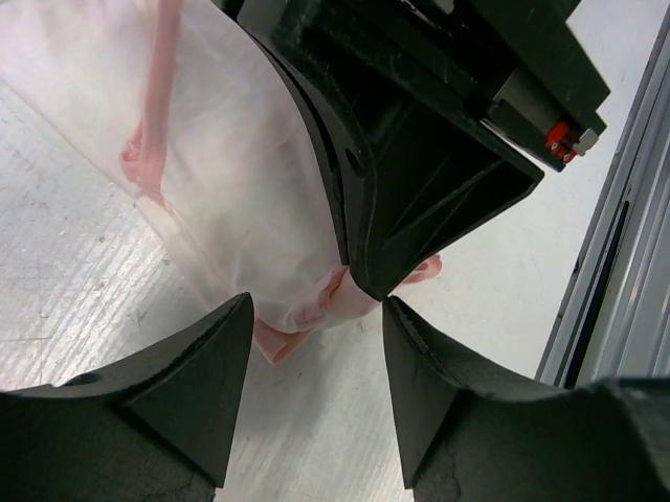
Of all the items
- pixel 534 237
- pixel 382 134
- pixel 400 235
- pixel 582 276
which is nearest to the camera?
pixel 382 134

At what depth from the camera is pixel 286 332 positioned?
0.553 feet

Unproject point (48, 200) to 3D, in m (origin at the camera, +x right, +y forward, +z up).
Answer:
(-0.107, 0.153, 0.021)

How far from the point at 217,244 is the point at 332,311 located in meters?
0.06

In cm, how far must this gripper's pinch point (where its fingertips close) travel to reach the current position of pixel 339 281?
1.3

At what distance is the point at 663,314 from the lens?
0.27 metres

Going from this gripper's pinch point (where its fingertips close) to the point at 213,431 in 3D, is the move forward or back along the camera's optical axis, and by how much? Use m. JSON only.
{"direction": "back", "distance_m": 0.049}

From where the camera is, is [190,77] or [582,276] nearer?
[190,77]

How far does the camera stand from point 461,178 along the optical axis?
0.12 m

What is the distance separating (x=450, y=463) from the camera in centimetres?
6.4

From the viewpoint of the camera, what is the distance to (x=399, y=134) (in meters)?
0.11

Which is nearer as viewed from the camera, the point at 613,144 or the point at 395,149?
the point at 395,149

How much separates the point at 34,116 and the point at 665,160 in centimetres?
36.9

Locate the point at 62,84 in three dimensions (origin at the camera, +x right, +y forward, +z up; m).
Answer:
(-0.105, 0.158, 0.067)

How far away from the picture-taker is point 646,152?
10.98 inches

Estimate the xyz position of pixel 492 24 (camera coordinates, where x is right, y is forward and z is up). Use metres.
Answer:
(0.029, 0.074, 0.042)

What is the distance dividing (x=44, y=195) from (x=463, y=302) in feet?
0.63

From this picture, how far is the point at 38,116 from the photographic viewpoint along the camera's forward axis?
0.507ft

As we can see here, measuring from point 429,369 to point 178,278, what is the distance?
0.12m

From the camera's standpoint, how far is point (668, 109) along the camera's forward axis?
29.0 centimetres

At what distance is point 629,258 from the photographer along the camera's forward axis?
0.27 metres

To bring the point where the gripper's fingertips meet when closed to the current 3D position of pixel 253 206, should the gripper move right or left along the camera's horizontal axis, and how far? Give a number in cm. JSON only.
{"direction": "left", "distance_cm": 2.9}

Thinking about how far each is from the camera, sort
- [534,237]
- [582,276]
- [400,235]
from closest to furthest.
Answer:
[400,235]
[534,237]
[582,276]

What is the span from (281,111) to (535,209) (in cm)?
15.4

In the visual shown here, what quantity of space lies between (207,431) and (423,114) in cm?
9.5

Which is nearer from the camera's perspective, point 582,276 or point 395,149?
point 395,149

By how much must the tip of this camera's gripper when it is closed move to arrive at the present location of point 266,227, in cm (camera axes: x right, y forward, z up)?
(-2.4, 3.2, 3.0)
